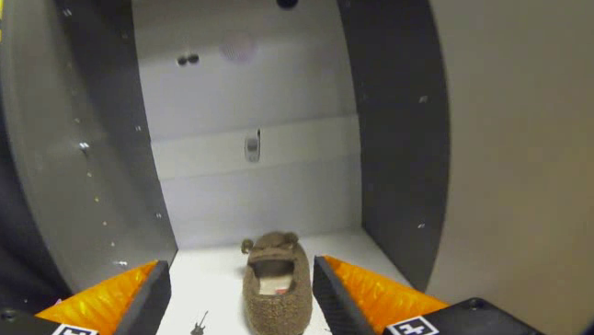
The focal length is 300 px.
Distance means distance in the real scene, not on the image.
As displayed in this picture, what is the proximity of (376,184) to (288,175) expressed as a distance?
144mm

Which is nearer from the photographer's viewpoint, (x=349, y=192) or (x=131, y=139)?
(x=131, y=139)

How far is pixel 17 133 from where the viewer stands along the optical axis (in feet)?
0.511

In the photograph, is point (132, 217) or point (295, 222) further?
point (295, 222)

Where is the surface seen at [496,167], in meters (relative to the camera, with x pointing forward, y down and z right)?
(0.223, 0.006, 0.176)

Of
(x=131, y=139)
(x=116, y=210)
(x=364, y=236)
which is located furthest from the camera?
(x=364, y=236)

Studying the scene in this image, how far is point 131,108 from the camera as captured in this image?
37.2 cm

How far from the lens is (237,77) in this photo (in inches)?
17.01

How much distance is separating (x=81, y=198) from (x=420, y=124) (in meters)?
0.353

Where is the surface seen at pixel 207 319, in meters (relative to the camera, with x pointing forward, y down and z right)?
(0.318, 0.220, -0.099)

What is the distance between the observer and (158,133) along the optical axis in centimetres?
43.9

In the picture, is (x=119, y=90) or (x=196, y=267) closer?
(x=119, y=90)

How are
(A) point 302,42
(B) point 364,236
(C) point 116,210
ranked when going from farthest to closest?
(B) point 364,236, (A) point 302,42, (C) point 116,210

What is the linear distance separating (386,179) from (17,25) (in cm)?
46.7

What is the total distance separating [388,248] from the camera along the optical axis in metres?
0.420

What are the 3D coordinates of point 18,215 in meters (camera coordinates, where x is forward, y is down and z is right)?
(0.506, 0.169, -0.675)

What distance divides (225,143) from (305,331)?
1.091ft

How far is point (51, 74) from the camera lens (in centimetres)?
19.5

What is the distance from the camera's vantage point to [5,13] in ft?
0.401

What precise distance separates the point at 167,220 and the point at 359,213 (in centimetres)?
33.7

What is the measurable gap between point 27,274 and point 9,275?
80mm

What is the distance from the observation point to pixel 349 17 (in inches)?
15.43

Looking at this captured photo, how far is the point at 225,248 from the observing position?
1.627 ft
